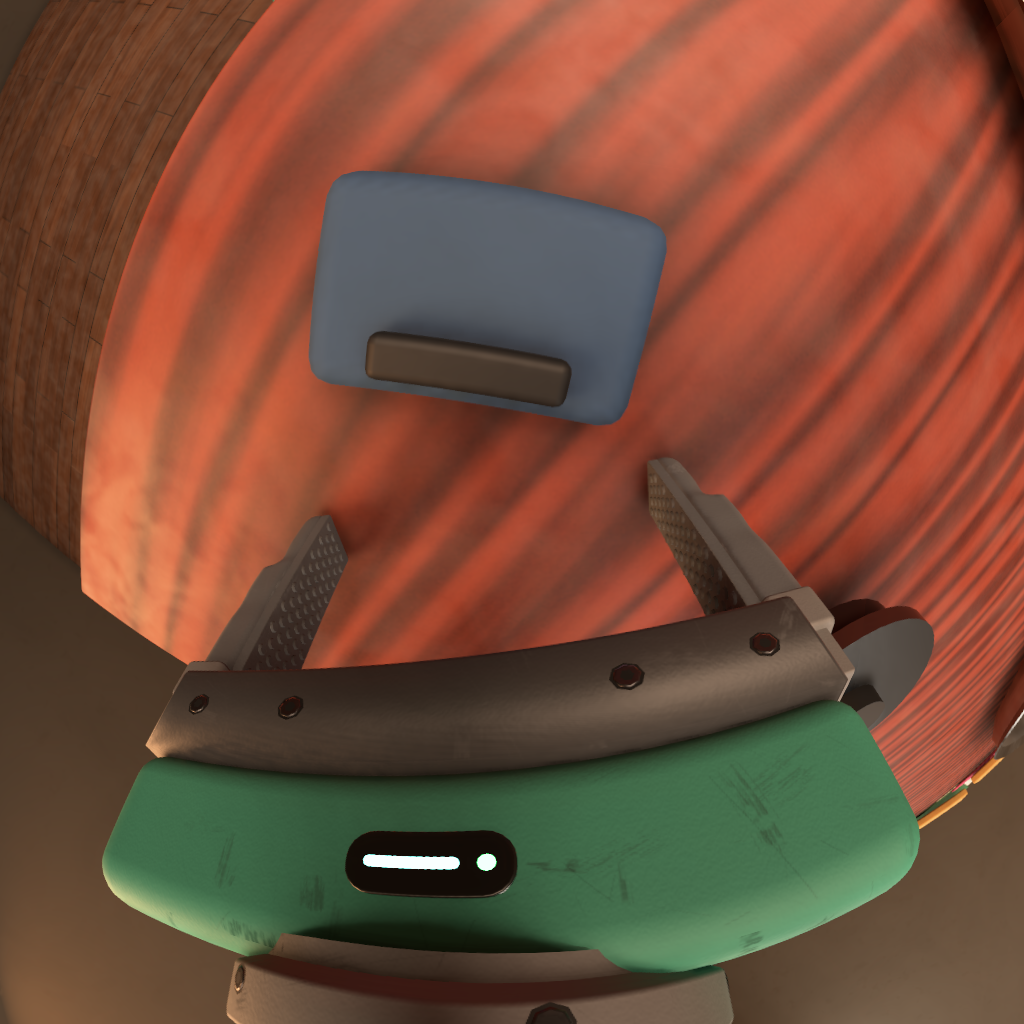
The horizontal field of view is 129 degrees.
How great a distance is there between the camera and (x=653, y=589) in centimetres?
17.3

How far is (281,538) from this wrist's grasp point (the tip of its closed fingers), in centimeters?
8.0

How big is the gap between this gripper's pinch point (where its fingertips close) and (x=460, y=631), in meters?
0.06

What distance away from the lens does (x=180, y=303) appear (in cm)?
11.3

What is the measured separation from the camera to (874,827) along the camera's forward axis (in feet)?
0.09

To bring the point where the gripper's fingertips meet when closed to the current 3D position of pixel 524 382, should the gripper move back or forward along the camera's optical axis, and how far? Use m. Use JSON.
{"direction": "back", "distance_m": 0.049}

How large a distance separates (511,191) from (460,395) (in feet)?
0.18

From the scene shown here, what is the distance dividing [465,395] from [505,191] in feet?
0.17

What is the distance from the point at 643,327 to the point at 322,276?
83 millimetres

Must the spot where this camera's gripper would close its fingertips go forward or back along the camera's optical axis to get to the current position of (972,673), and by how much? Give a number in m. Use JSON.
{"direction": "forward", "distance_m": 0.097}

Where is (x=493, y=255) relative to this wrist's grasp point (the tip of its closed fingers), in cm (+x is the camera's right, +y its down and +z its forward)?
(0.4, -6.1, -5.6)

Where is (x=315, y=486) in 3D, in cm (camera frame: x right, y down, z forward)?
(-6.8, -0.9, 14.8)

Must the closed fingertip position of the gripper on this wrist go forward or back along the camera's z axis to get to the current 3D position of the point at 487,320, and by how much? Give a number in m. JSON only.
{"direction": "back", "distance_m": 0.049}

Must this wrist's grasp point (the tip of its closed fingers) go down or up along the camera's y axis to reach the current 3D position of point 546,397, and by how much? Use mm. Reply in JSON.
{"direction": "up", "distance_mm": 27}

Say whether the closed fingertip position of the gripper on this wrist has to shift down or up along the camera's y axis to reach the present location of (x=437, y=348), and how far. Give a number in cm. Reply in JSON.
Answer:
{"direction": "up", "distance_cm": 3.8}

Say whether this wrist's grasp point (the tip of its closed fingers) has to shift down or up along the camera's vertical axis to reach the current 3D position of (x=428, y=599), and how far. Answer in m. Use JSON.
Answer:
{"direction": "down", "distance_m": 0.034}

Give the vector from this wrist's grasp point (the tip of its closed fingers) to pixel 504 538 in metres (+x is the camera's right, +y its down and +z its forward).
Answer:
(0.005, 0.009, 0.007)

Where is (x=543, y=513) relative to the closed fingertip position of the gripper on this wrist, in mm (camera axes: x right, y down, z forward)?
(19, 0, 3)

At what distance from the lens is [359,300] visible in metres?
0.10

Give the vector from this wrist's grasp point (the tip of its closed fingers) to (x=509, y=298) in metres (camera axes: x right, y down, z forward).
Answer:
(0.007, -0.052, -0.051)
